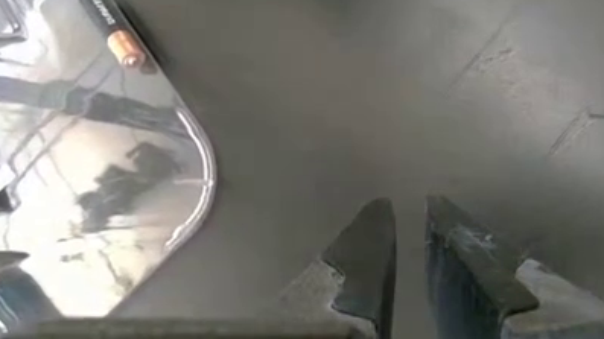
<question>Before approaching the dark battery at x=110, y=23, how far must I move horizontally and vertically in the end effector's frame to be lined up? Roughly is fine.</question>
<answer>Left by 12 cm; up by 3 cm</answer>
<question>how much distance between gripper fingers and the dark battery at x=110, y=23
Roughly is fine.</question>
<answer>About 17 cm</answer>
